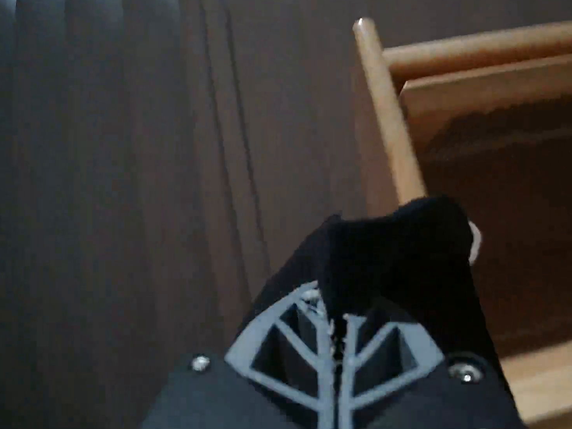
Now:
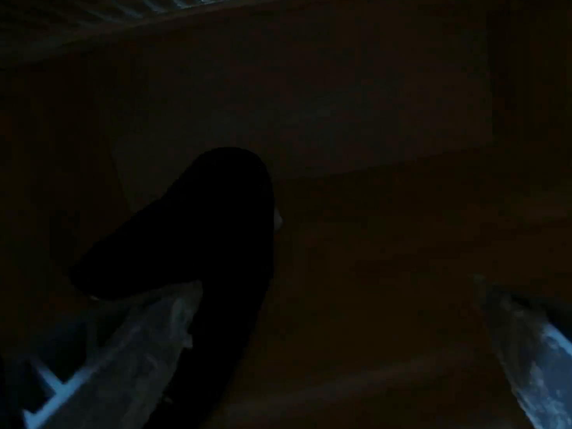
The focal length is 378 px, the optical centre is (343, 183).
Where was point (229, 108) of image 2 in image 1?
[467, 212]
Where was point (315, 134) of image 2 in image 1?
[521, 228]
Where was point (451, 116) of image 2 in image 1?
out of view
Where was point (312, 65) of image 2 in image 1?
[517, 185]
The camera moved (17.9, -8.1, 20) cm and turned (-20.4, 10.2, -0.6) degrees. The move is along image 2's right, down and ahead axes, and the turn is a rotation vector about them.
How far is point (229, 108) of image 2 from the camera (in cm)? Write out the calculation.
In image 1: (467, 212)
Lens distortion: small
Corrected for the turn = (467, 212) rotated by (20.4, -10.2, 0.6) degrees = (399, 77)
Shift in x = 399 − 229 = 170 px
Pixels from centre = 399 − 343 = 56 px
Depth = (focal length × move right − pixels from centre × move ahead) / shift = (378 × 17.9 − 56 × 20) / 170 = (6766.2 − 1120) / 170 = 5646.2 / 170 = 33.2 cm
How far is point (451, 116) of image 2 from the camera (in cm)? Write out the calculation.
In image 1: out of view, so can't triangulate
Depth by eye ≈ 35.8 cm
